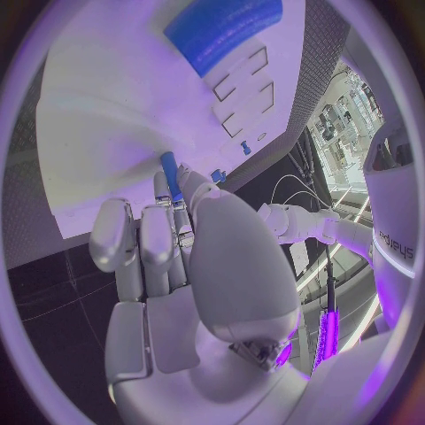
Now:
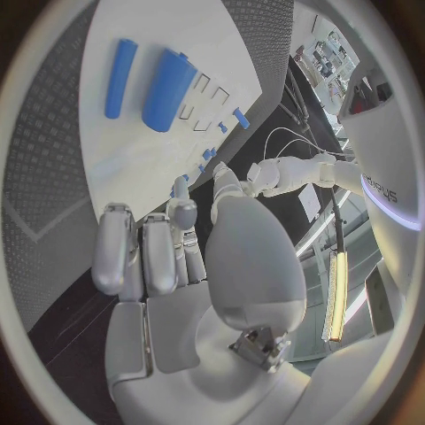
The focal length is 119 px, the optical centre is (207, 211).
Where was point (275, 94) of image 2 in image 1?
[291, 139]
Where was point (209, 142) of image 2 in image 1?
[223, 161]
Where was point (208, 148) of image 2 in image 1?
[220, 168]
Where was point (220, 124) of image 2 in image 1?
[243, 143]
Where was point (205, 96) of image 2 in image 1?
[255, 82]
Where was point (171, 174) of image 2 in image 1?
hidden
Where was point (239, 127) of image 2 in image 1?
[251, 161]
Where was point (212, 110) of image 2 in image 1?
[251, 110]
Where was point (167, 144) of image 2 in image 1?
[179, 129]
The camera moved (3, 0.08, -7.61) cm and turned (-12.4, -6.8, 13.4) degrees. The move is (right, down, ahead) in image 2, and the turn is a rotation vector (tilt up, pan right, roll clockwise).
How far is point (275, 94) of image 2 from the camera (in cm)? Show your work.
Match in image 1: (291, 139)
Lens distortion: too large to triangulate
Estimated depth ≈ 34.3 cm
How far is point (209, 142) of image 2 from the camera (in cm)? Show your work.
Match in image 1: (223, 161)
Lens distortion: too large to triangulate
Estimated depth ≈ 29.1 cm
